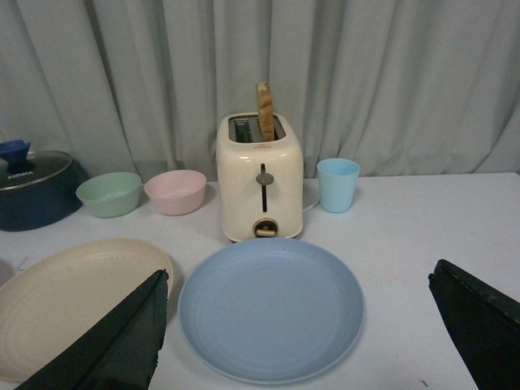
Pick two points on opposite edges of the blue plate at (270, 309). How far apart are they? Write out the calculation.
Actual size ≈ 22.0 cm
Opposite edges: (179, 311), (363, 311)
Size in the image = 363 − 179 = 184 px
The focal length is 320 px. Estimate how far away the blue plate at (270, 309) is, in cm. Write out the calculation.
Distance from the camera = focal length × actual size / size in the image = 320 × 22.0 / 184 = 38.3 cm
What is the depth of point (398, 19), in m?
0.546
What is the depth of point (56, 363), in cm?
6.2
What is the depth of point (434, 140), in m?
0.669
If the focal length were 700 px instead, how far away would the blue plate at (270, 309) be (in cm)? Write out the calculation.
Distance from the camera = focal length × actual size / size in the image = 700 × 22.0 / 184 = 83.7 cm
